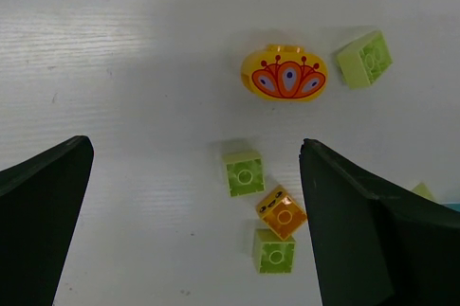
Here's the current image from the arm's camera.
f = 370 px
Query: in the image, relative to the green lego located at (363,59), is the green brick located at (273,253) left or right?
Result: Left
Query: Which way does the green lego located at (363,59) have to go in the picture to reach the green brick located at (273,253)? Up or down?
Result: Down
